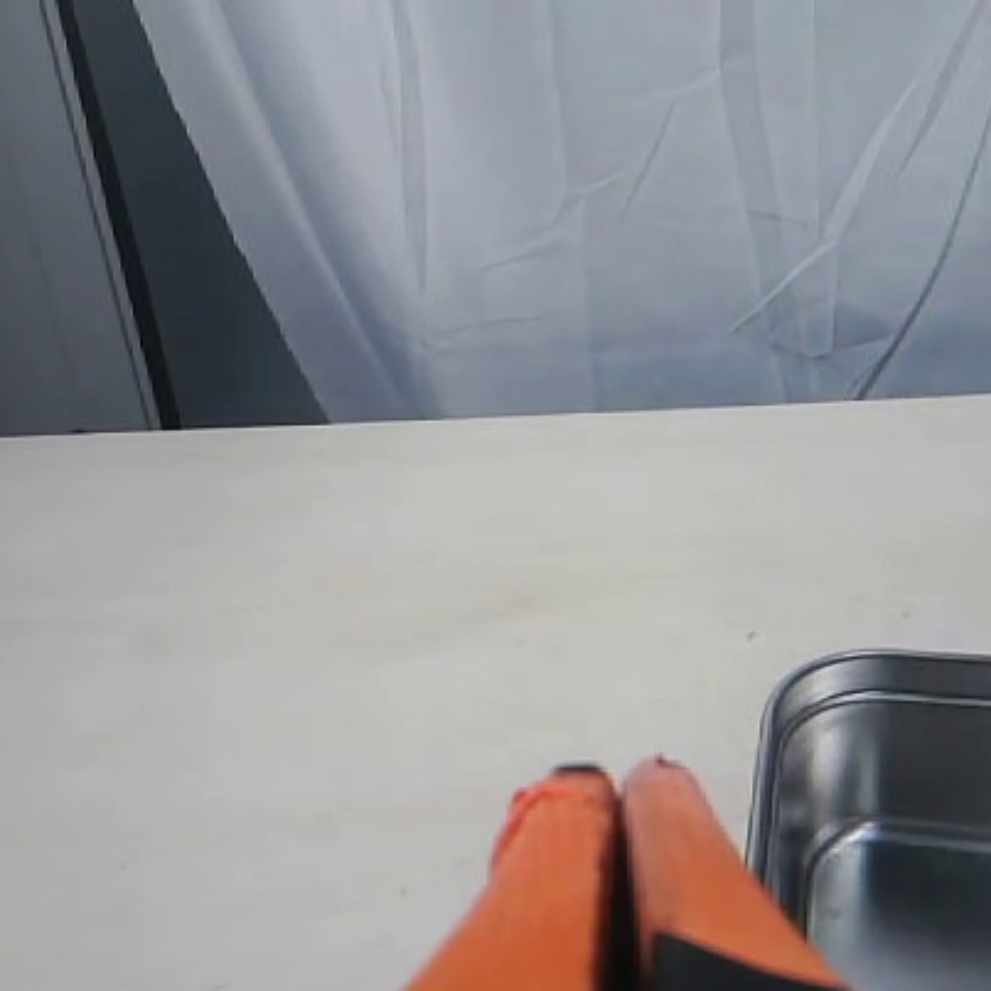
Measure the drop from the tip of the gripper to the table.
20.0 centimetres.
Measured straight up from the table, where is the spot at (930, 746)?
3.6 centimetres.
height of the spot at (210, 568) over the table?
0.0 centimetres.
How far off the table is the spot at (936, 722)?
4.5 centimetres.
